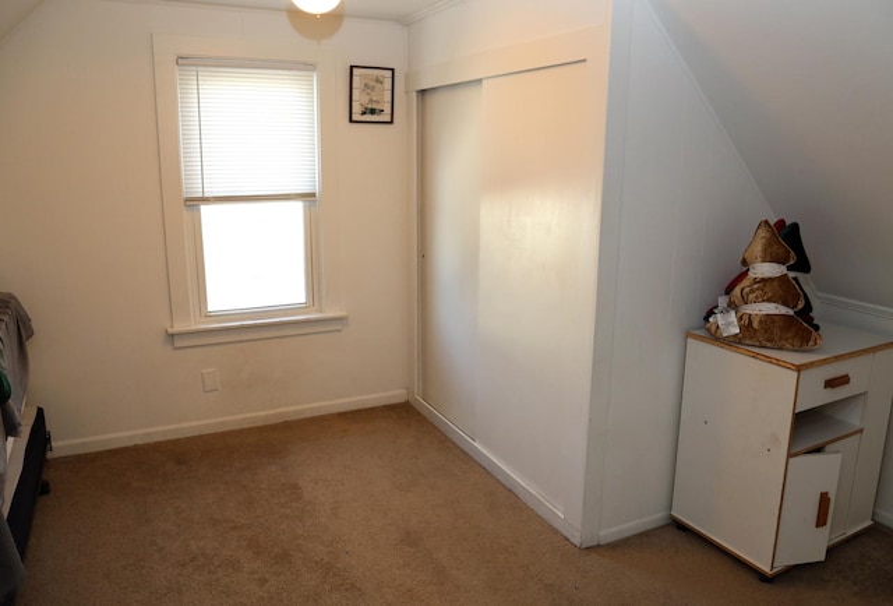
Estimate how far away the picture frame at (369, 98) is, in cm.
371.9
